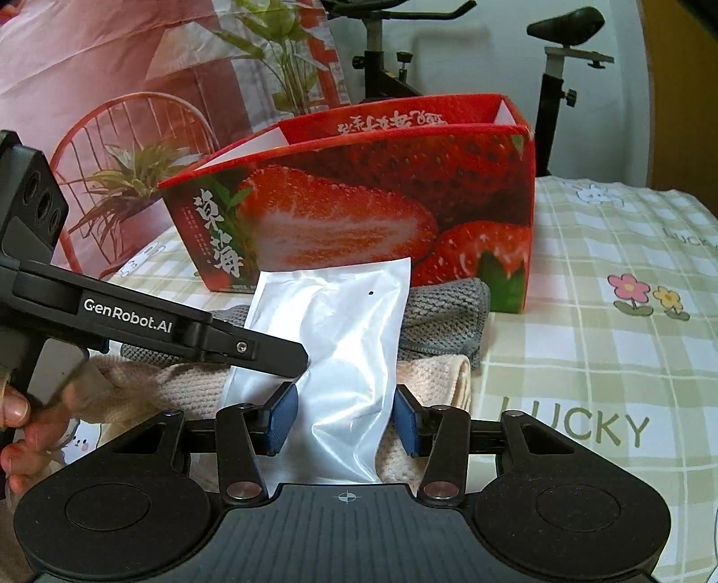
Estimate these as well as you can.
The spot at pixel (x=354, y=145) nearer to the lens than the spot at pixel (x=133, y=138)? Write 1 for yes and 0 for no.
1

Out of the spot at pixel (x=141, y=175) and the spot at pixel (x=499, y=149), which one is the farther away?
The spot at pixel (x=141, y=175).

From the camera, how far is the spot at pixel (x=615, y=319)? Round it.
18 cm.

